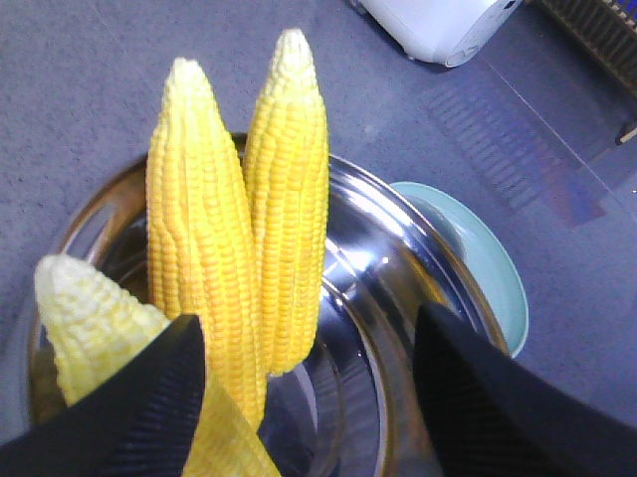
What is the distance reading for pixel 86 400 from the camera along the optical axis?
0.079 m

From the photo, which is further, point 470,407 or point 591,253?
point 591,253

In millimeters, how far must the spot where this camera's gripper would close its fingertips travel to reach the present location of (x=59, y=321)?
77

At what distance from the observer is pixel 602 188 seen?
865mm

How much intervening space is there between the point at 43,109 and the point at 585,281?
0.654 metres

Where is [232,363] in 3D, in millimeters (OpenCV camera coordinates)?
(-34, 66, 225)

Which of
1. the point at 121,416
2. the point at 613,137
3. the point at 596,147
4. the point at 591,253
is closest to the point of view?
the point at 121,416

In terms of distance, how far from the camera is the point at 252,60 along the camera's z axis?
56.7 centimetres

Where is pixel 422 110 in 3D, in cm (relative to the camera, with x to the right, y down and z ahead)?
(16.2, -15.3, 70.2)

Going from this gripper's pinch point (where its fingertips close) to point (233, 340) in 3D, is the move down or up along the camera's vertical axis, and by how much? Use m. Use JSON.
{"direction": "down", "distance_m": 0.026}

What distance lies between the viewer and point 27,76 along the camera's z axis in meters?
0.399

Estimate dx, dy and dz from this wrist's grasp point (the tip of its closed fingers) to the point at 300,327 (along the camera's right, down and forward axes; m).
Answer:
(-0.005, 0.030, 0.148)

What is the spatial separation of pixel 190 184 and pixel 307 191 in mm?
64

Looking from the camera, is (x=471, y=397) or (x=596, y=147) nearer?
(x=471, y=397)

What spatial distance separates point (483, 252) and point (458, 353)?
476mm

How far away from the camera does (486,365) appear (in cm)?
8.9

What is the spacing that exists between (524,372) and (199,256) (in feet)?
0.505

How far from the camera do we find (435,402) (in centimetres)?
10.6

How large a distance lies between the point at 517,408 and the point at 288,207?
18.4cm

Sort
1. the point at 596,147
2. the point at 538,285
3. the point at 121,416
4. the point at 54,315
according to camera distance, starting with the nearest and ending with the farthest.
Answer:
the point at 121,416 < the point at 54,315 < the point at 538,285 < the point at 596,147

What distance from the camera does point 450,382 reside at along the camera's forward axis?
0.097 meters

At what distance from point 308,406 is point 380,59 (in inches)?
22.06

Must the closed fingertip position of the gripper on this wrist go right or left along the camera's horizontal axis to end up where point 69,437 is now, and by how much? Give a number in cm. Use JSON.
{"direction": "left", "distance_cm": 3.3}

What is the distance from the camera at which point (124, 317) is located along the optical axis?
0.155m

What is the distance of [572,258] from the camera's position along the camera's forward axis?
0.673 metres

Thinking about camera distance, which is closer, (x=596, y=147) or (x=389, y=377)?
(x=389, y=377)

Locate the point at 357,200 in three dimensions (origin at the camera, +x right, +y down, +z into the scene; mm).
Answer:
(32, -11, 311)
